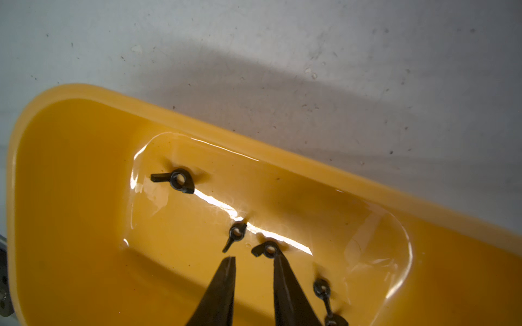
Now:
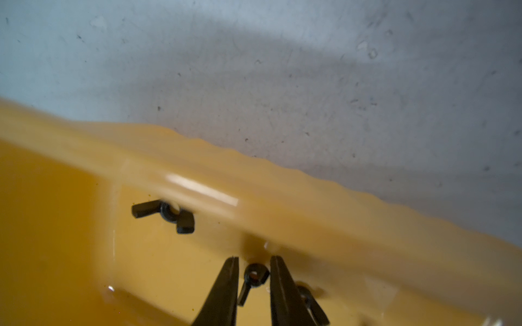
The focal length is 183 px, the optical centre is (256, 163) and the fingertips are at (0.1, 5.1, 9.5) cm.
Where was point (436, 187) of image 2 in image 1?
[360, 165]
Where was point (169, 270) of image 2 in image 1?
[173, 231]
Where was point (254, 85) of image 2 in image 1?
[239, 94]
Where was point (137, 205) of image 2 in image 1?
[154, 174]
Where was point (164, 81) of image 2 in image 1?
[179, 88]
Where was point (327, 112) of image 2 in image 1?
[287, 112]
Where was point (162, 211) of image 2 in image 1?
[171, 180]
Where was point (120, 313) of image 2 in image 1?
[131, 269]
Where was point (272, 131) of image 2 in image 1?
[251, 125]
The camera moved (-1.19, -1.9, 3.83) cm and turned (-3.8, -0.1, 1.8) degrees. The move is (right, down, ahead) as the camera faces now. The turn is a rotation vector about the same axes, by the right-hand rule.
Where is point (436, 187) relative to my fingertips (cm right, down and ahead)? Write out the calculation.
Match in image 1: (360, 165)
Lens distortion: small
With the camera's turn undone = (360, 165) rotated by (3.8, 0.1, -1.8) degrees = (360, 150)
Parallax in x = 360 - 436 = -76 px
Pixels from centre = 360 - 256 = 104 px
Depth = (focal length × move right - pixels from centre × move ahead) / parallax = (183 × (-1.19) - 104 × 3.83) / (-76) = (-217.77 - 398.32) / (-76) = -616.09 / (-76) = 8.1 cm
Right of the camera = (x - centre x) × depth / focal length = (436 - 256) × 8.1 / 183 = 8.0 cm
Down from the camera = (y - centre y) × depth / focal length = (187 - 163) × 8.1 / 183 = 1.1 cm
Offset = (right, down, depth) - fingertips = (8.0, 1.1, 8.1) - (0.1, 5.1, 9.5) = (7.9, -4.0, -1.4) cm
Would closing now pinch that exact spot? no
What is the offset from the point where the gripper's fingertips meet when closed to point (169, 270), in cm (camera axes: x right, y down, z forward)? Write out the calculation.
Match in image 1: (173, 231)
Lens distortion: small
With the camera's turn undone = (173, 231) rotated by (3.8, 0.1, -1.8) degrees = (177, 220)
Parallax in y = 220 - 270 = -50 px
Pixels from centre = 220 - 163 = 57 px
Depth = (focal length × move down - pixels from centre × move ahead) / parallax = (183 × (-1.9) - 57 × 3.83) / (-50) = (-347.7 - 218.31) / (-50) = -566.01 / (-50) = 11.3 cm
Right of the camera ≈ -5.3 cm
Down from the camera ≈ 6.2 cm
Offset = (right, down, depth) - fingertips = (-5.3, 6.2, 11.3) - (0.1, 5.1, 9.5) = (-5.4, 1.1, 1.8) cm
Would closing now pinch that exact spot? no
